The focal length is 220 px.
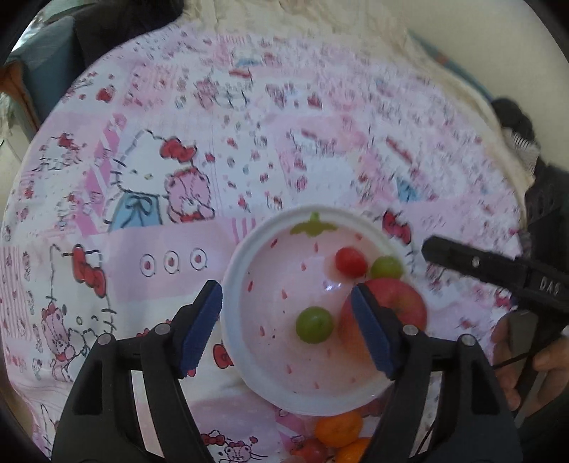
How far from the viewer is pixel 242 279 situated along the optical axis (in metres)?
0.17

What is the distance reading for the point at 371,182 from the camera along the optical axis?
255mm

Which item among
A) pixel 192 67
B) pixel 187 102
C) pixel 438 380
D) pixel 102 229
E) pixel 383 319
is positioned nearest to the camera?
pixel 383 319

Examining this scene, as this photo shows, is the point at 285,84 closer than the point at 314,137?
No

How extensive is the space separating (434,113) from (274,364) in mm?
698

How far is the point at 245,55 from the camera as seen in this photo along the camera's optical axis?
34.9 cm

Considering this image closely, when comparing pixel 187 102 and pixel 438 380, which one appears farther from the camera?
pixel 187 102

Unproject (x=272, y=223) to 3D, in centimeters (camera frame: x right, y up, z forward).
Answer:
(-1.1, 0.4, 19.5)

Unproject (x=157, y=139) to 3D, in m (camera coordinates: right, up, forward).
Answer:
(-0.148, 0.103, 0.206)

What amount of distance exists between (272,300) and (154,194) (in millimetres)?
142

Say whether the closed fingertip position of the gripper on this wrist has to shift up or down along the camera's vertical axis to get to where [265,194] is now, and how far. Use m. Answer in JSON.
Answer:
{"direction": "up", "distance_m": 0.068}

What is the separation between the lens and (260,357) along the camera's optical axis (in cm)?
15.6

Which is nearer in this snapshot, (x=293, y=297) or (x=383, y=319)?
(x=383, y=319)

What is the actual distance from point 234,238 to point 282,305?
7.4cm

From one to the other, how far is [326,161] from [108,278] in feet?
0.87

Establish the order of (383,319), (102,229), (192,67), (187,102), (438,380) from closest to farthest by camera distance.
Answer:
(383,319) → (102,229) → (438,380) → (187,102) → (192,67)

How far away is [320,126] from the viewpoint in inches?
11.45

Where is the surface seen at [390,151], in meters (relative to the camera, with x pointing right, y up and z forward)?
(0.163, 0.119, 0.299)

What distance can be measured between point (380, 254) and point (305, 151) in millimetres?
150

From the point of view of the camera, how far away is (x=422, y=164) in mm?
315

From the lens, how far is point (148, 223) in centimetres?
16.0

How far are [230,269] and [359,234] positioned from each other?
0.14 meters

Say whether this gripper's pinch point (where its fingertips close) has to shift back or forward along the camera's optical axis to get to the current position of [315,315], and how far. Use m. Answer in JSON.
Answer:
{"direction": "forward", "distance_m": 0.039}

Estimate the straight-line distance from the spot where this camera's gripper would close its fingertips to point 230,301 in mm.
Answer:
55

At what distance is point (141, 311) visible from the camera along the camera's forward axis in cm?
14.2

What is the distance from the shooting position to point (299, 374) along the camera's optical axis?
0.532 feet

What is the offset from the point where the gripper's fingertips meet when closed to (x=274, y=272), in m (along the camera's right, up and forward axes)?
(-0.010, -0.006, 0.066)
